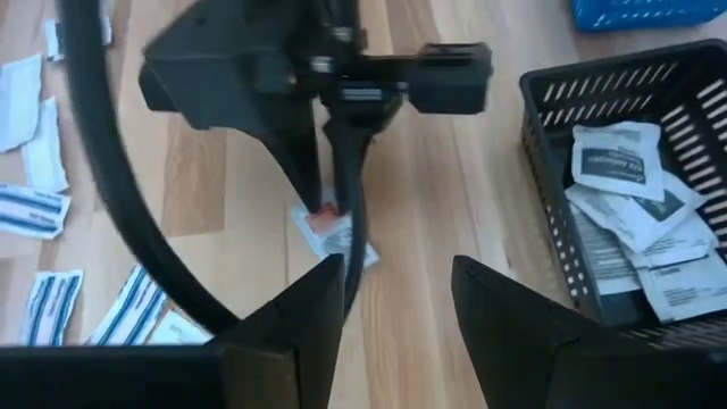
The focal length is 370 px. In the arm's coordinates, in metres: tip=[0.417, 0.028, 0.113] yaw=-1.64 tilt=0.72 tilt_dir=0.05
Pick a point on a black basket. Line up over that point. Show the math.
Black basket: at (660, 85)
Spot straight below the gripper: (401, 304)
Offset right in the picture ≈ 0.157 m
Offset up in the picture ≈ 0.120 m
Picture right, in the arm's axes = (cos(yaw), sin(yaw)) = (cos(-1.64), sin(-1.64)) = (-0.069, -0.998)
Picture up, in the arm's axes = (-sin(yaw), cos(yaw)) = (0.998, -0.069)
Move = offset right × picture right + offset up × picture up = 0.157 × (-0.069, -0.998) + 0.120 × (0.998, -0.069) = (0.109, -0.165) m
Goal = tip + move = (0.417, 0.028) + (0.109, -0.165) = (0.526, -0.137) m
Distance to move = √(0.109² + (-0.165)²) = 0.198 m
Lined up before moving (within 0.02 m)? 0.198 ≥ 0.02, so no
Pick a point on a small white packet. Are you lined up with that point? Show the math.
Small white packet: at (21, 72)
Spot straight below the gripper: (401, 304)
Offset right in the picture ≈ -0.311 m
Offset up in the picture ≈ 0.189 m
Picture right, in the arm's axes = (cos(yaw), sin(yaw)) = (cos(-1.64), sin(-1.64)) = (-0.069, -0.998)
Picture up, in the arm's axes = (-sin(yaw), cos(yaw)) = (0.998, -0.069)
Move = offset right × picture right + offset up × picture up = -0.311 × (-0.069, -0.998) + 0.189 × (0.998, -0.069) = (0.210, 0.297) m
Goal = tip + move = (0.417, 0.028) + (0.210, 0.297) = (0.627, 0.325) m
Distance to move = √(0.210² + 0.297²) = 0.364 m
Lined up (within 0.02 m)? 0.364 ≥ 0.02, so no
